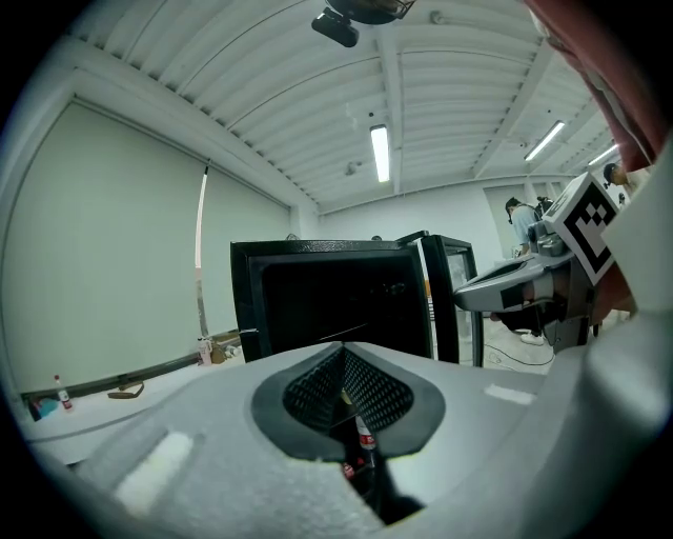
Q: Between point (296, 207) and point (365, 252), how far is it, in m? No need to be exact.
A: 3.06 m
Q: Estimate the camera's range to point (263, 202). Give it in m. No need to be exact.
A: 2.32 m
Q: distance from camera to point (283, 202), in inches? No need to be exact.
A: 110 in
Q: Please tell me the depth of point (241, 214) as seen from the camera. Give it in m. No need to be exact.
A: 1.90 m
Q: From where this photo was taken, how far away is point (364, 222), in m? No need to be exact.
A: 3.52 m
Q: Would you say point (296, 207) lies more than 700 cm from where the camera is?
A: no
